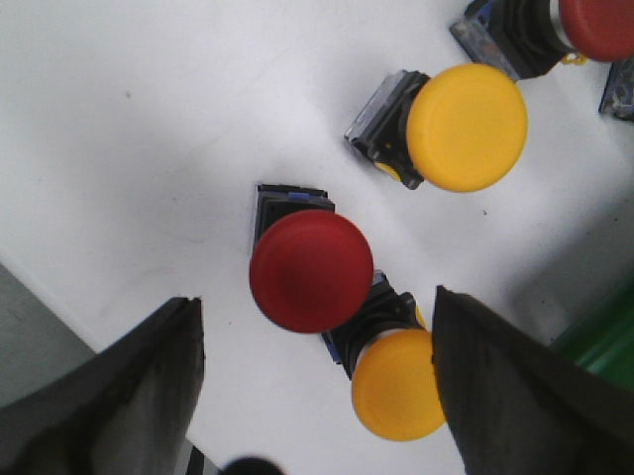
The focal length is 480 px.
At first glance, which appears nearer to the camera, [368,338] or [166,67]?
[368,338]

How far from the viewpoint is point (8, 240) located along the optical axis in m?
0.196

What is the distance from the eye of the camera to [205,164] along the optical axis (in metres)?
0.206

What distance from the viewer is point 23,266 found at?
199mm

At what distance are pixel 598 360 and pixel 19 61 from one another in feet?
0.800

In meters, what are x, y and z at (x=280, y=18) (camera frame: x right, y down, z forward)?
(-0.015, -0.081, 0.201)

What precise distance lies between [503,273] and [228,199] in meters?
0.141

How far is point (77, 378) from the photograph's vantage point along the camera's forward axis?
78 millimetres

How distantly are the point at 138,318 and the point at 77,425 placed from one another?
0.156 m

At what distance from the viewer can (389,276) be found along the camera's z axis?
233 mm

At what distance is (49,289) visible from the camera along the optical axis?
0.666ft

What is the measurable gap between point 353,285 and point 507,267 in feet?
0.423

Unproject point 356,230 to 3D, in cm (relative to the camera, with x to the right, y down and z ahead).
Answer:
(1.2, 0.4, 14.8)

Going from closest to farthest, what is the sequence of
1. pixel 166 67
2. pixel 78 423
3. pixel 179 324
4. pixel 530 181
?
pixel 78 423 → pixel 179 324 → pixel 166 67 → pixel 530 181

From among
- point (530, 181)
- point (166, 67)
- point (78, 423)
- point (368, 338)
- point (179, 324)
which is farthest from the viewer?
point (530, 181)

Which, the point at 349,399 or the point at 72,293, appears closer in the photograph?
the point at 72,293

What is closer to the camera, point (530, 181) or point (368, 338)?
point (368, 338)

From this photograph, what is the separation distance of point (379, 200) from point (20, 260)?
15.4 centimetres

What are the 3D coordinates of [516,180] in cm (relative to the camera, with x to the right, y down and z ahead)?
(9.6, -1.7, 23.7)

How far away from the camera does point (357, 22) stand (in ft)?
0.682

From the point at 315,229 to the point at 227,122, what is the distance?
84 mm

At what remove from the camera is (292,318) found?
0.147 metres

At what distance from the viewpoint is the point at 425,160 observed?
14.6cm
